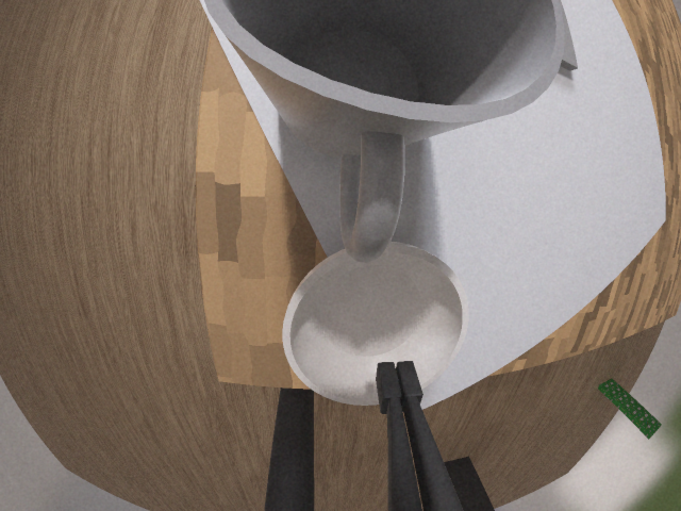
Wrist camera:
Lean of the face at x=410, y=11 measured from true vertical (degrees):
0 degrees
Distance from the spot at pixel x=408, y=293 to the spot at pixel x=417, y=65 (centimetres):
13 cm
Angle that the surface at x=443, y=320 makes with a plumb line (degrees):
31 degrees
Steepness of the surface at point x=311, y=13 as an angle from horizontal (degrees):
90 degrees
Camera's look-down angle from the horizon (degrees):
73 degrees
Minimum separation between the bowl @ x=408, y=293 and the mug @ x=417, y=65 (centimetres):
1 cm
